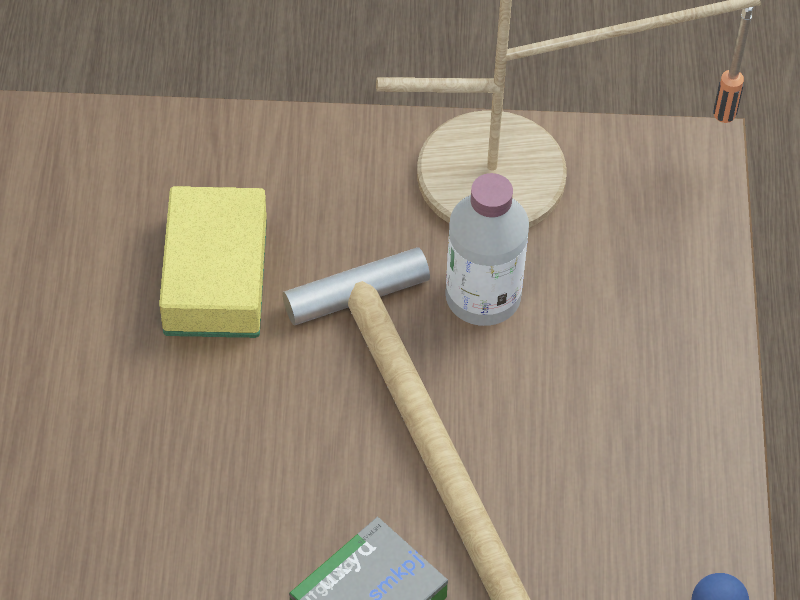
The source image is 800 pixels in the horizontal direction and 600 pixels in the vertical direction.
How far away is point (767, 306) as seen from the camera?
2.78 m

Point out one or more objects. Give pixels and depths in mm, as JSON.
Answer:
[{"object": "sponge", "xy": [213, 262], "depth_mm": 1653}, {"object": "bottle", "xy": [486, 253], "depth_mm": 1598}]

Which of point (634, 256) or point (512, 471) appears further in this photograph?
point (634, 256)

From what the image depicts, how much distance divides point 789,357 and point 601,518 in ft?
3.96

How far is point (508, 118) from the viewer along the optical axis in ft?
5.81

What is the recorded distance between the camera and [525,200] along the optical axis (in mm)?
1724

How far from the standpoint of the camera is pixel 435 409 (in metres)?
1.61

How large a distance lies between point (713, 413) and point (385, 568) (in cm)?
28.4

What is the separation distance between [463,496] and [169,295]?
26.9cm

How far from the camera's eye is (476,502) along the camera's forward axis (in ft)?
5.13

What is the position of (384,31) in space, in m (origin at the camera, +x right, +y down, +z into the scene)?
(-0.021, -0.368, 3.027)

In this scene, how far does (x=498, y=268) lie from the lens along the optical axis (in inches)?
63.52

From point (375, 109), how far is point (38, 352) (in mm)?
345

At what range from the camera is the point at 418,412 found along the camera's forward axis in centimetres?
160.1

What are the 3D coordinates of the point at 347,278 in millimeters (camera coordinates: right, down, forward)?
(-40, -16, 1665)

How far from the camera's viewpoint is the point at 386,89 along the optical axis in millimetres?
1644

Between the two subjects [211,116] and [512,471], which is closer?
[512,471]

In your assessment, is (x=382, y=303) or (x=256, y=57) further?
(x=256, y=57)
